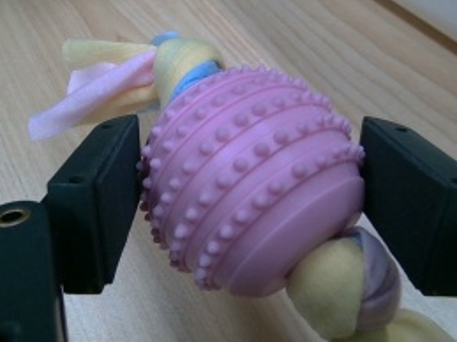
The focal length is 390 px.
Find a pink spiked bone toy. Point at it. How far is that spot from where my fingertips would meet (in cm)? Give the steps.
Where the fingertips would meet: pixel (248, 152), depth ≈ 11.2 cm
Pink spiked bone toy: pixel (253, 196), depth ≈ 7.6 cm
Forward = object depth - fingertip depth = 7.6 - 11.2 = -3.6 cm
Right of the fingertips ≈ -0.2 cm
Down from the fingertips ≈ 0.7 cm
Straight-line distance = sqrt(forward^2 + right^2 + down^2) = sqrt((-3.6)^2 + (-0.2)^2 + 0.7^2) = 3.7 cm
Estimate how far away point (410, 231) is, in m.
0.08
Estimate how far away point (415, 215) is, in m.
0.08
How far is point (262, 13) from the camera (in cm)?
22.7
